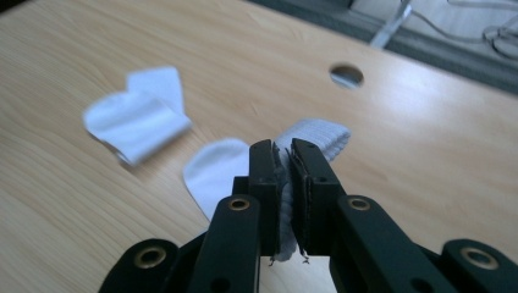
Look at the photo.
**the white fabric at x=136, y=119 how wide
Answer in cm.**
11.7

**How far is the white fabric at x=136, y=119 from me, looking through this camera? Answer in cm.**
32.3

